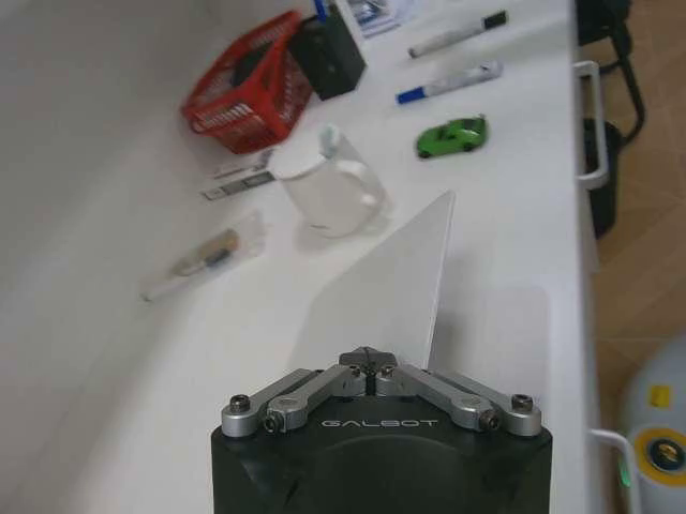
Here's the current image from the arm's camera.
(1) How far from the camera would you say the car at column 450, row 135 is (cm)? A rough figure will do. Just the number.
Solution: 51
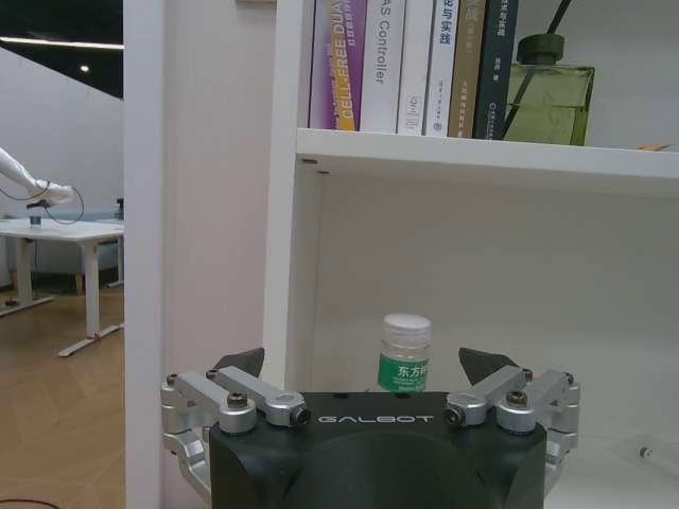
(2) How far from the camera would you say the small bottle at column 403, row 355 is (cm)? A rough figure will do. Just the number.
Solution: 33
